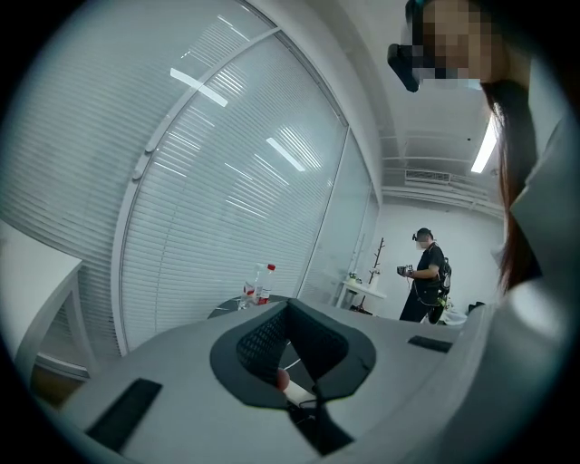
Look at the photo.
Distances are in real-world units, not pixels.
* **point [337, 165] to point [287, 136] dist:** 0.6 metres.
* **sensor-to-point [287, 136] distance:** 0.7 metres.
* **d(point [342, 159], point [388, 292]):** 2.6 metres.
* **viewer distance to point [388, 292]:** 2.2 metres.
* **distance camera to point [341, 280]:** 1.7 metres.
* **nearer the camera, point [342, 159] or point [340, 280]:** Point [342, 159].
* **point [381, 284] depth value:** 2.3 metres.
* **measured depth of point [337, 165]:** 1.1 metres.
